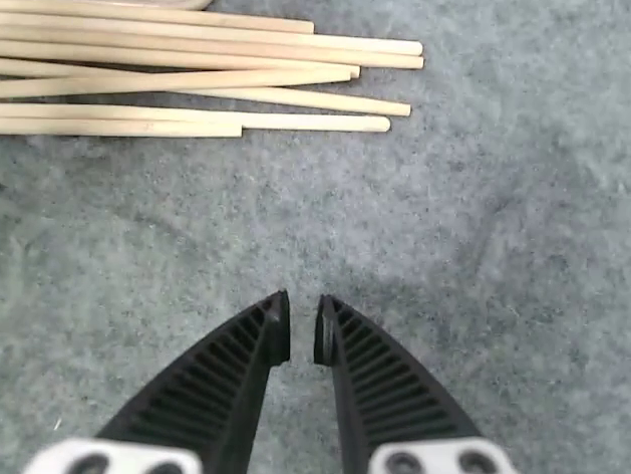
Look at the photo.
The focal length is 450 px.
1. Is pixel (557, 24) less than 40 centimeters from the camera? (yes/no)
yes
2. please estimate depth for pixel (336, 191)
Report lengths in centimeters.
16.3
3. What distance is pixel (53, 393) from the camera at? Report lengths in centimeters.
14.1
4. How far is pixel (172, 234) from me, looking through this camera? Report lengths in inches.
6.1
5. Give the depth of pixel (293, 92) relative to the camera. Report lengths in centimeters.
16.8
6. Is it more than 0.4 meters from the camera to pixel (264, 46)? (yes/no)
no
